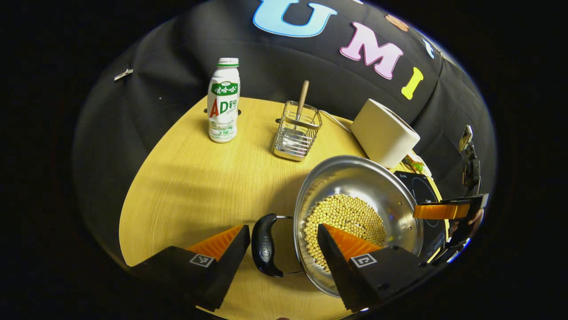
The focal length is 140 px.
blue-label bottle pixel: can't see any blue-label bottle
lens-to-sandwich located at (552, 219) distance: not in frame
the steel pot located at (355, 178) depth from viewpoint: 26.9 centimetres
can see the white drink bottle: yes
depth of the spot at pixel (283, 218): 20.3 centimetres
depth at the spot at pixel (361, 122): 44.2 centimetres
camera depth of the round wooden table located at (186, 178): 20.0 centimetres
